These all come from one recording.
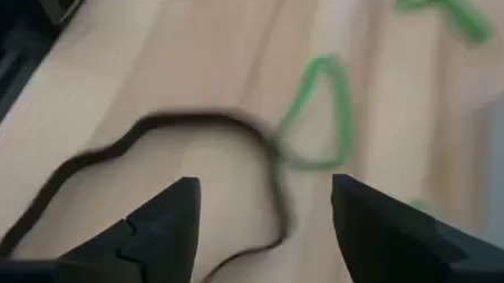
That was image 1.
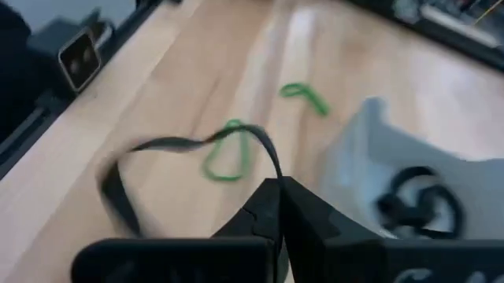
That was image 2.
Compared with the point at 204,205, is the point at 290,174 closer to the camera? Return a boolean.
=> False
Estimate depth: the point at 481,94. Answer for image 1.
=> About 239 mm
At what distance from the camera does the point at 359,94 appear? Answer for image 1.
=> About 220 mm
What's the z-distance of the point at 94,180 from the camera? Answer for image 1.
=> About 170 mm
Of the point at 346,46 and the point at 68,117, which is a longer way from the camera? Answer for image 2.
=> The point at 346,46
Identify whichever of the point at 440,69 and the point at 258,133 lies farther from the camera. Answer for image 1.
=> The point at 440,69
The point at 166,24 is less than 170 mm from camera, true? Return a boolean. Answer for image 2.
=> False
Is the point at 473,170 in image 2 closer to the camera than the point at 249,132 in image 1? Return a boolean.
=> False
